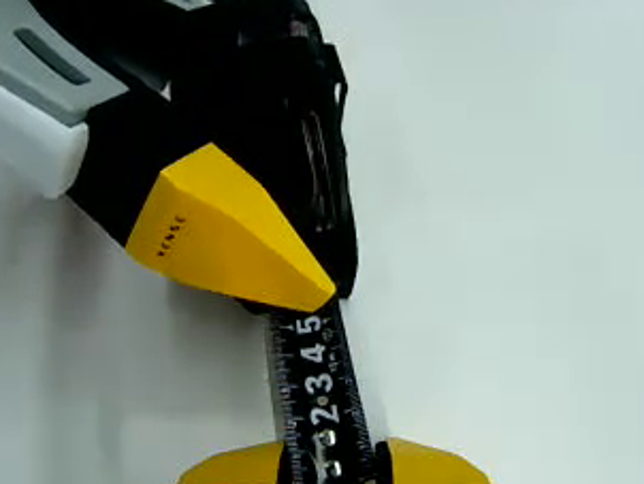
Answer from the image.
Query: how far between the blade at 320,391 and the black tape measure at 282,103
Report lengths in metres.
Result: 0.080
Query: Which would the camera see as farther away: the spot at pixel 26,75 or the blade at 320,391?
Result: blade at 320,391
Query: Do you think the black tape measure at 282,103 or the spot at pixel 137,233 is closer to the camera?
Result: spot at pixel 137,233
